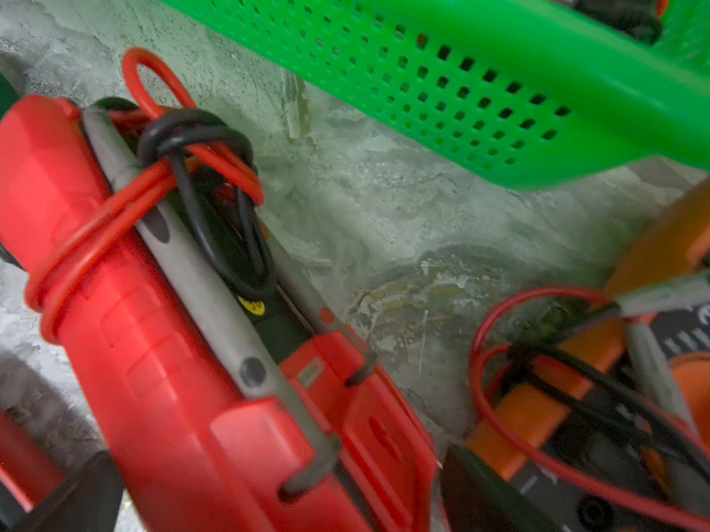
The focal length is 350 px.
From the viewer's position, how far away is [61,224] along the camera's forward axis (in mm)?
74

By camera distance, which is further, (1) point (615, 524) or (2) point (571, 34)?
(1) point (615, 524)

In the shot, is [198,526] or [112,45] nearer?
[198,526]

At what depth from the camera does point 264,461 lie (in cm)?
6.7

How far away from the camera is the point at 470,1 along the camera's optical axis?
9.2 centimetres

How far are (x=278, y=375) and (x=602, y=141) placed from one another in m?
0.11

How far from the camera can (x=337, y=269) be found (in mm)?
166

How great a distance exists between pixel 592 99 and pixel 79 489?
0.15 m

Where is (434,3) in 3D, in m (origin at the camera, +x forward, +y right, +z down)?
(0.095, 0.019, -0.062)

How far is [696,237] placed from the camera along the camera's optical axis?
145 mm

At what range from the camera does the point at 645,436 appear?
11.5 cm

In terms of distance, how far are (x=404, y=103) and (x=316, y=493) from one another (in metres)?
0.13

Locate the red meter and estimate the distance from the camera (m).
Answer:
[184, 344], 0.072 m

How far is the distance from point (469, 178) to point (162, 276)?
15.2cm

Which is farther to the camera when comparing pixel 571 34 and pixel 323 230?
pixel 323 230

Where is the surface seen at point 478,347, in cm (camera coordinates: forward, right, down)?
(15.2, 4.7, 3.1)

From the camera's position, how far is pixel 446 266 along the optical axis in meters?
0.17

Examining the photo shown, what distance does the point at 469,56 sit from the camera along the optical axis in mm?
110
